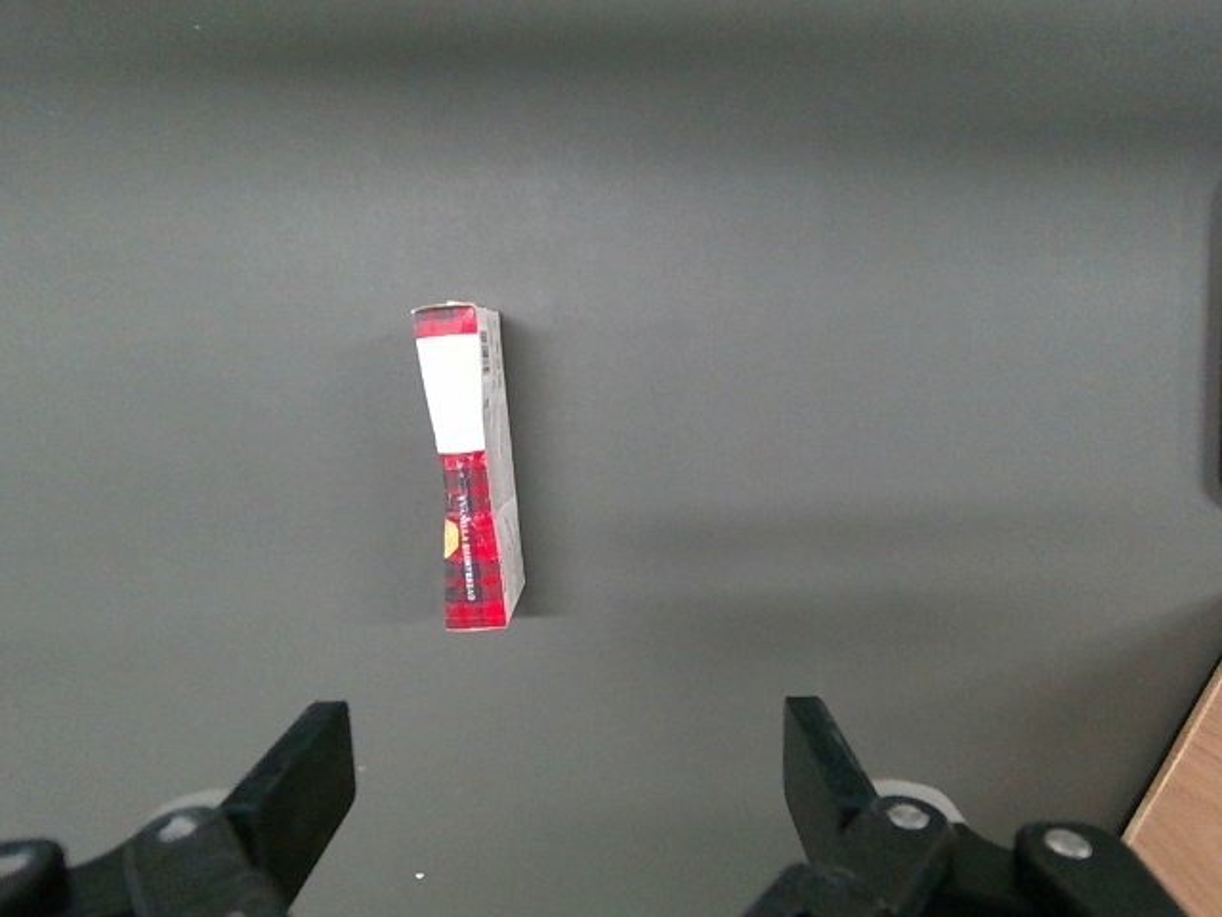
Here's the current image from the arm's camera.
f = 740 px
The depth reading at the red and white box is 43.8 centimetres.
